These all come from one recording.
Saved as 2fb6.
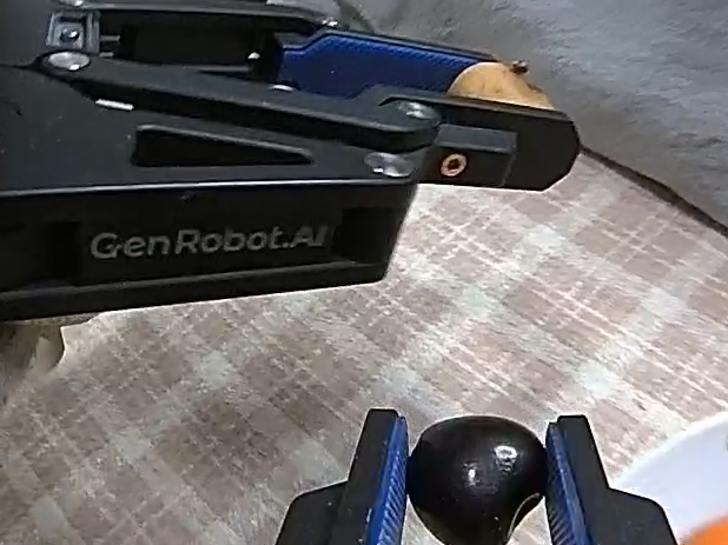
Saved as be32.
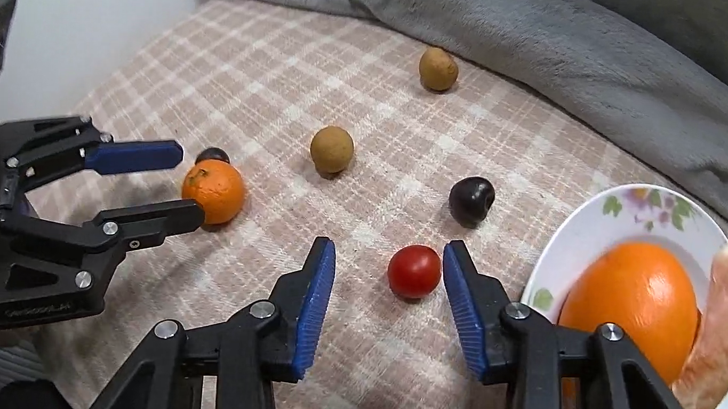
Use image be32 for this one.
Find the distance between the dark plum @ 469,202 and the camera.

16.2 cm.

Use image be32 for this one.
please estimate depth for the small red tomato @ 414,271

13.8 cm.

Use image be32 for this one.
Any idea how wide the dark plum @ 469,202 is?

2.3 cm.

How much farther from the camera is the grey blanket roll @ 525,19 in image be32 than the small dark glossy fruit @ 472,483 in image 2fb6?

8.9 cm.

